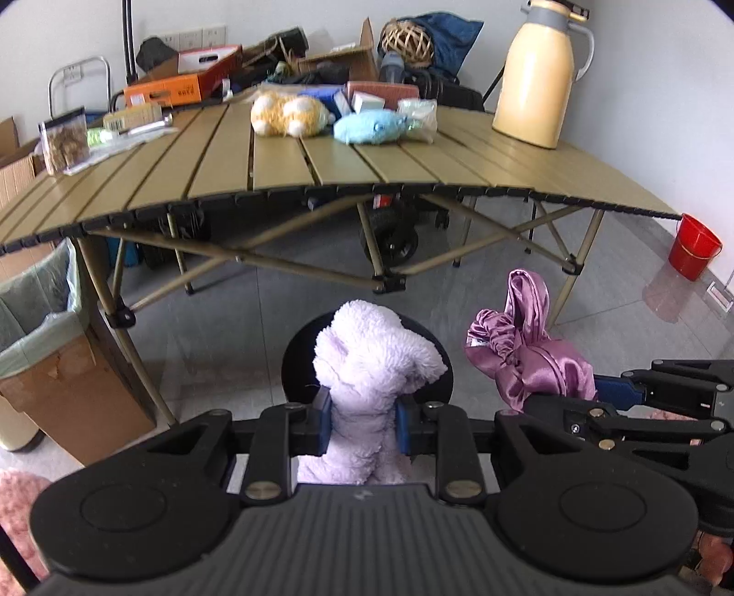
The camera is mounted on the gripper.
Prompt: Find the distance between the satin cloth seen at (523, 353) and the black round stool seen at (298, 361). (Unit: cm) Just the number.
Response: 33.1

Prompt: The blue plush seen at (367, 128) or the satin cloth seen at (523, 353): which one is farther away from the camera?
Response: blue plush

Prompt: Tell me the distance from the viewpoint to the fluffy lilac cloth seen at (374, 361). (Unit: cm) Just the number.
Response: 12.1

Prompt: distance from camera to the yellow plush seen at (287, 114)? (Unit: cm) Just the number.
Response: 37.3

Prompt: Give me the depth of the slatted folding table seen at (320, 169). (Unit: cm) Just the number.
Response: 31.4

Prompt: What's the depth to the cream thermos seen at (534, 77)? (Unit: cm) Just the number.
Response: 47.1

